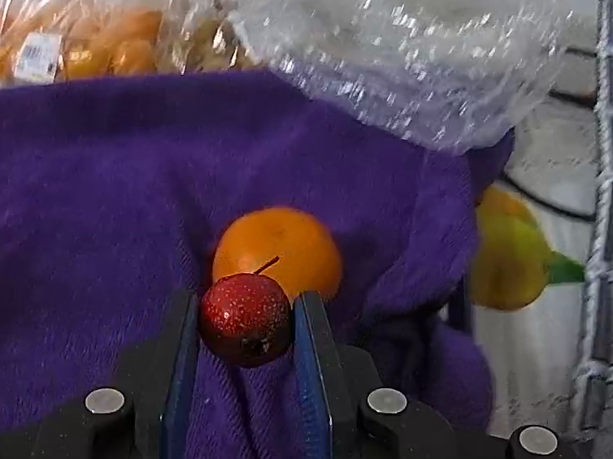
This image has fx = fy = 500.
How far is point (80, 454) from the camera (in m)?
0.062
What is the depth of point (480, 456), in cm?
6.5
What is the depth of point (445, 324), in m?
0.141
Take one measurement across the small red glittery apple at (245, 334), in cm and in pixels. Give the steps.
Actual size ≈ 2.3 cm
Edges: (245, 273), (245, 367)
Size in pixels = 367 − 273 = 94 px
